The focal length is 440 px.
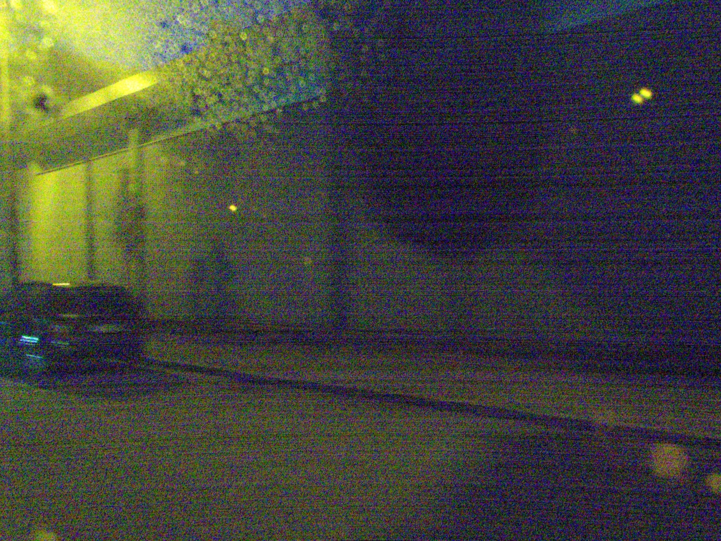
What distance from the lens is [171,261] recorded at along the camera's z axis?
1496cm

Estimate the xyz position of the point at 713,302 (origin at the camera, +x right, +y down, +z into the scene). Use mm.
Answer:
(5871, 515, 7177)

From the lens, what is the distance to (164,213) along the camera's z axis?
15155mm

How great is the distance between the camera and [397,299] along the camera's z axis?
1038 cm

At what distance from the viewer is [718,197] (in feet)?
23.5

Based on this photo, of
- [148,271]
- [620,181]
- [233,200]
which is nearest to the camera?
[620,181]

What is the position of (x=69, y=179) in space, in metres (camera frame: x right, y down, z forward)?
(-11.95, -3.60, 18.59)

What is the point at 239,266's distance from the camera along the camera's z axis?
13216 millimetres

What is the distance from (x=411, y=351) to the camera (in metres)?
8.48

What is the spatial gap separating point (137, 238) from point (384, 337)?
1041cm

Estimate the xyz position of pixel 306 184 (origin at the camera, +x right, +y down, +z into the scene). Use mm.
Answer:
(-1435, -2193, 11836)

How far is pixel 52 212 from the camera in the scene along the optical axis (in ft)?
63.5

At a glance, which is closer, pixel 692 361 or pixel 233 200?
pixel 692 361

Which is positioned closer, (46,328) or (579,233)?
(46,328)

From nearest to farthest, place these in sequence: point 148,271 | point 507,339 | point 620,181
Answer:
point 620,181, point 507,339, point 148,271

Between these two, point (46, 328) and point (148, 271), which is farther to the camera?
point (148, 271)

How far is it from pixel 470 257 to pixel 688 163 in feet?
13.1

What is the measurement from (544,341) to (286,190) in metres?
7.56

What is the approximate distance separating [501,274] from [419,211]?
2.88 metres

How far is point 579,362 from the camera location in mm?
6977

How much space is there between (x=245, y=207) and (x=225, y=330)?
140 inches

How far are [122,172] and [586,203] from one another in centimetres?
1285

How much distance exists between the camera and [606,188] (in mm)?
8037
